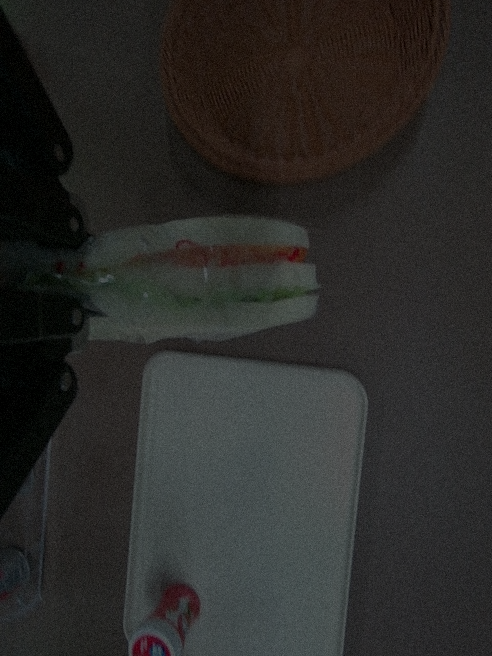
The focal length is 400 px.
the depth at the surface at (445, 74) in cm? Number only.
41.7

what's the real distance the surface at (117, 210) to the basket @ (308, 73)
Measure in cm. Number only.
27.8

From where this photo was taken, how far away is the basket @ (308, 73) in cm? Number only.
43.9

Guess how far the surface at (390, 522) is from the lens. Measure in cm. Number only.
42.7

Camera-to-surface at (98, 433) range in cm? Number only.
51.6

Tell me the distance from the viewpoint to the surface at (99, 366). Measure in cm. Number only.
51.7

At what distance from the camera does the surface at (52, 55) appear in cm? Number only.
53.8

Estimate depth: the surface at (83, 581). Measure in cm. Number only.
51.9

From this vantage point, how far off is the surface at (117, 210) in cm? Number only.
51.2

